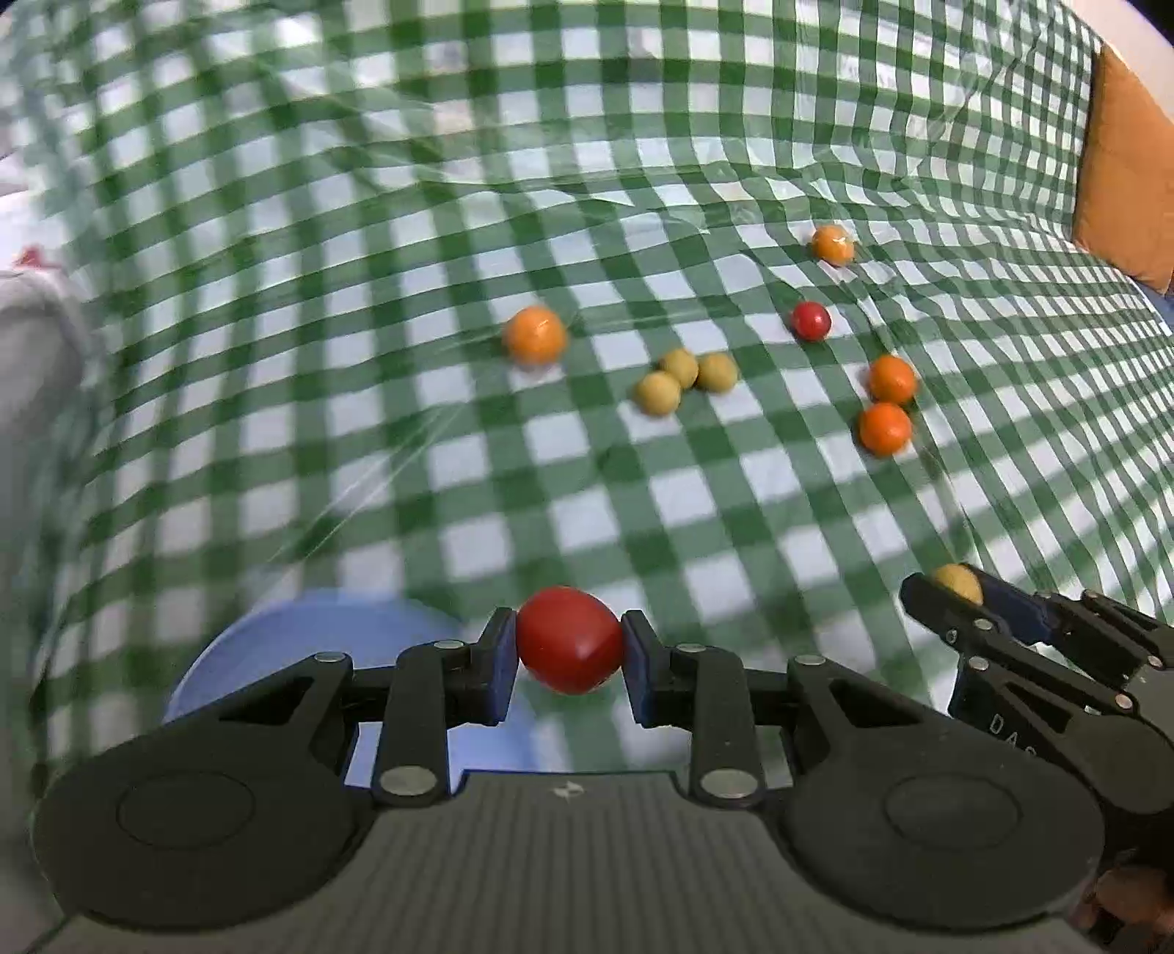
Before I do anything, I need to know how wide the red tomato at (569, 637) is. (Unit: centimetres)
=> 2.5
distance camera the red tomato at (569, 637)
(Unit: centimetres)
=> 13.1
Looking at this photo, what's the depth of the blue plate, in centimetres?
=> 23.1
